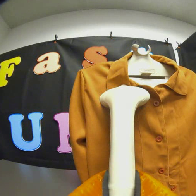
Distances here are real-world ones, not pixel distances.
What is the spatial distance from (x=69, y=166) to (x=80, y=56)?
0.970 m

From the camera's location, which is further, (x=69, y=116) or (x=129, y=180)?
(x=69, y=116)

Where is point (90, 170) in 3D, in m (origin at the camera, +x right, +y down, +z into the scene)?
(-0.025, 0.191, 0.255)

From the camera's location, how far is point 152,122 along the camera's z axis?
281 mm

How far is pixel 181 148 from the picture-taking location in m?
0.246

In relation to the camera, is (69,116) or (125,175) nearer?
(125,175)

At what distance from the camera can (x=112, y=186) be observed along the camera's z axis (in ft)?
0.293

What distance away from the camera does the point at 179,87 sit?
0.986 feet

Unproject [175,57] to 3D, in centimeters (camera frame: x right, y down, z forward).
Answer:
(74.4, -51.6, 106.0)

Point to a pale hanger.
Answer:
(145, 63)

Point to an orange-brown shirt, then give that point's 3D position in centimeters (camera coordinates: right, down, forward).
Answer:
(174, 127), at (19.1, 8.1, 26.8)

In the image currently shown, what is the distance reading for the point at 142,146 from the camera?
0.868 feet

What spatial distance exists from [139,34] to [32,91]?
1174 mm

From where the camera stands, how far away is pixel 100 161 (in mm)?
258

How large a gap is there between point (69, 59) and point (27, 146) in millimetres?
840

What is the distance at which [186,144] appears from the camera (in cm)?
24.7

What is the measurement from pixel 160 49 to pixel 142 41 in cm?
20.0

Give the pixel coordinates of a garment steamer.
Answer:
(122, 143)

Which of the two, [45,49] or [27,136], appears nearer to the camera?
[27,136]

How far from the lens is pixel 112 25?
1149 mm

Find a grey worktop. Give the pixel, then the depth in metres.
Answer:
(27, 183), 0.261 metres
